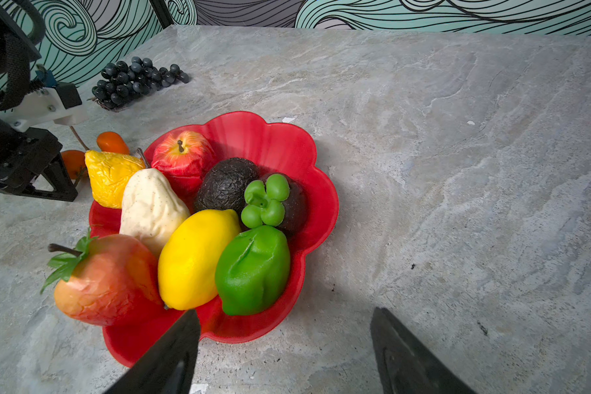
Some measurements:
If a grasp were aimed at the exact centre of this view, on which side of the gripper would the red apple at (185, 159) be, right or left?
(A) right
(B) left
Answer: B
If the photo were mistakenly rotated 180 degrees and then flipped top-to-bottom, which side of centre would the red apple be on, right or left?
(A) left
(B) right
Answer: B
